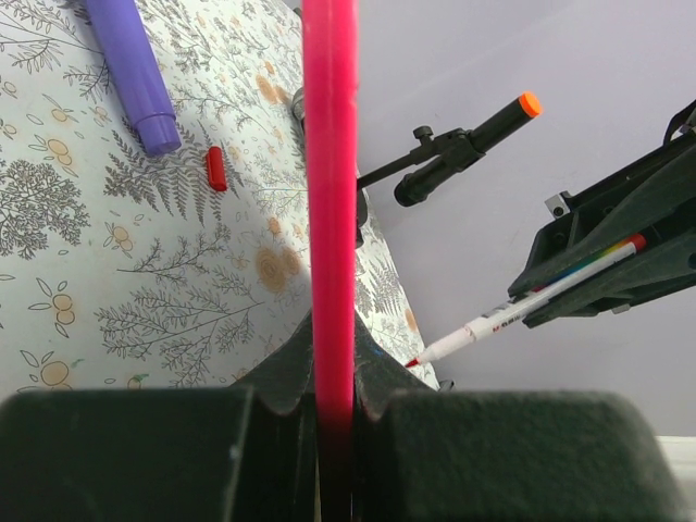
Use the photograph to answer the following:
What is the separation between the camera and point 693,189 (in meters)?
0.195

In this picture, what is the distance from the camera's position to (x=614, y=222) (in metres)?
0.201

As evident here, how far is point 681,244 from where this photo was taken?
0.641 feet

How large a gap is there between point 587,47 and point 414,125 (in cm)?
28.3

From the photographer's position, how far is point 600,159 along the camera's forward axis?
64.3cm

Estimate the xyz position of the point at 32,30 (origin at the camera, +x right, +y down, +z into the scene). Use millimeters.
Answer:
(-190, -144, 260)

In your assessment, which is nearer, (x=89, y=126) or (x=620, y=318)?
(x=89, y=126)

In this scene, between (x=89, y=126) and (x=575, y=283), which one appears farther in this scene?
(x=89, y=126)

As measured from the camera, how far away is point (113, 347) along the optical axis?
233 millimetres

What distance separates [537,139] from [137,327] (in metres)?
0.655

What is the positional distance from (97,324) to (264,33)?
0.515m

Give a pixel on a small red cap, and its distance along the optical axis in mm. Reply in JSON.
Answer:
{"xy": [216, 169], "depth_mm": 365}

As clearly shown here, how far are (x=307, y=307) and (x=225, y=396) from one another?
399mm

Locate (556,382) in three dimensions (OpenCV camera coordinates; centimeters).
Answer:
(35.2, 19.0, 68.7)

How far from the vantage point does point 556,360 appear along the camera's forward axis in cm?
68.4

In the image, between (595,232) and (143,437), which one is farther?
(595,232)

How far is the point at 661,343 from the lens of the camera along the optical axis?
2.048ft

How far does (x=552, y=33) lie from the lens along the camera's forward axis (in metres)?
0.662
